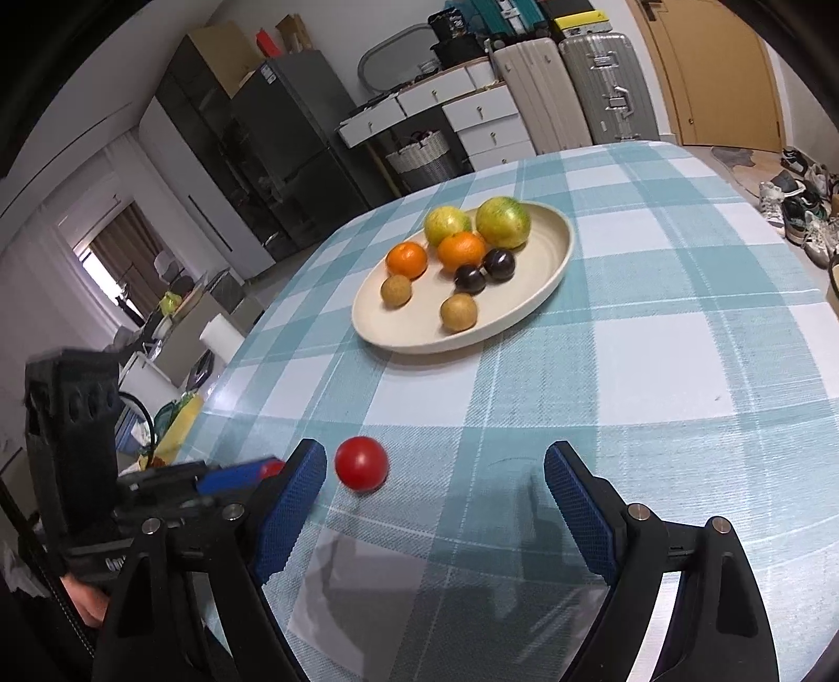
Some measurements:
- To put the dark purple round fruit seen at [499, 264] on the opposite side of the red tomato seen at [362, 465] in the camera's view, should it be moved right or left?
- left
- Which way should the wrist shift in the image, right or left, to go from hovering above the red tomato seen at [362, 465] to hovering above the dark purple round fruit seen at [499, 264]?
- right
